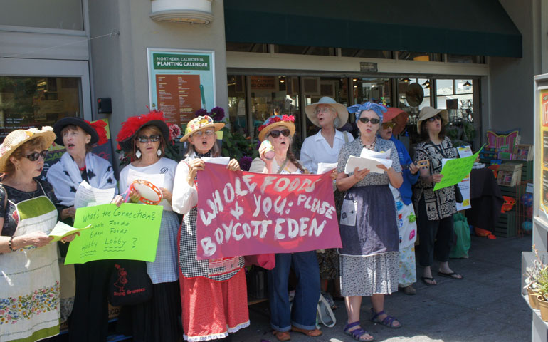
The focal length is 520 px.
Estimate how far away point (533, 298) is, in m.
3.35
